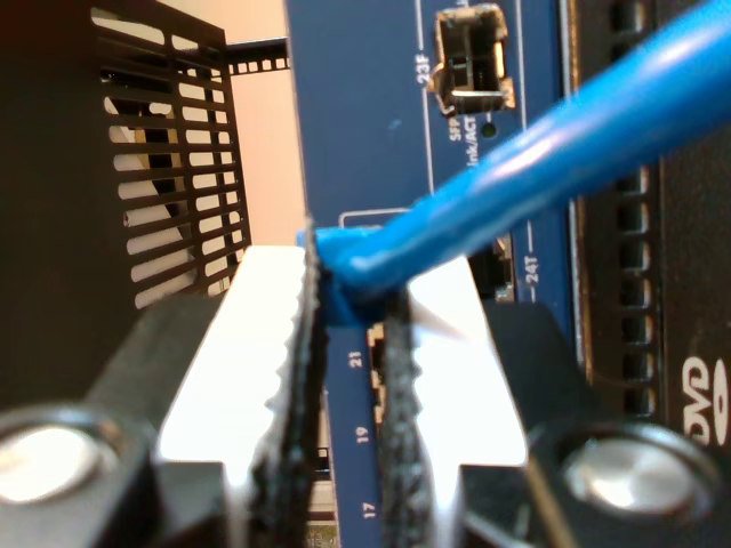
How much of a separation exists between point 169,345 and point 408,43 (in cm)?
7.0

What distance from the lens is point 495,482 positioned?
64mm

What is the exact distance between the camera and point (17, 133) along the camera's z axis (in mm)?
317

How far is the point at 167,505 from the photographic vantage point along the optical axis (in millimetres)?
62

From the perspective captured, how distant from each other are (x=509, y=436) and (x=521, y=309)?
28 millimetres

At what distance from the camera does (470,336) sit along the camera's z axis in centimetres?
8.7

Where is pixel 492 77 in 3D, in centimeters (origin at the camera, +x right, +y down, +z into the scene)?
(2.1, -3.4, 12.2)

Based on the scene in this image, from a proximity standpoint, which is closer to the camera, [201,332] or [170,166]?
[201,332]

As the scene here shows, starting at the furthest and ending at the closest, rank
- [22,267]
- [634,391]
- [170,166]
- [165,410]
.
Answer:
[170,166], [22,267], [634,391], [165,410]

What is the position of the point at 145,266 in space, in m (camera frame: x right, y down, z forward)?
(-0.139, -0.003, 0.427)

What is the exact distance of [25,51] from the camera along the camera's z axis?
325 mm

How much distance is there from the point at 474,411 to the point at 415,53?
74 millimetres

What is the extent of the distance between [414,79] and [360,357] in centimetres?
5.6

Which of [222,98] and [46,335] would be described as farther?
[222,98]

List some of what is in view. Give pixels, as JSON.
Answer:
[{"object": "cable", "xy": [548, 147]}]

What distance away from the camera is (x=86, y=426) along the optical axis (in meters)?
0.064

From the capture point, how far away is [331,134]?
129 mm

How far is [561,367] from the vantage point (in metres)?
0.082
